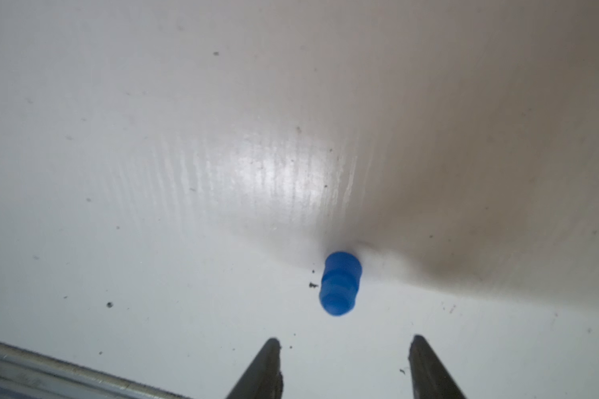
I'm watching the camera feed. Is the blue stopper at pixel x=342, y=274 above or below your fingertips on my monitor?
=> above
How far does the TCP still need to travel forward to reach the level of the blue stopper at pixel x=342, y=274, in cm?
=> 2.1 centimetres
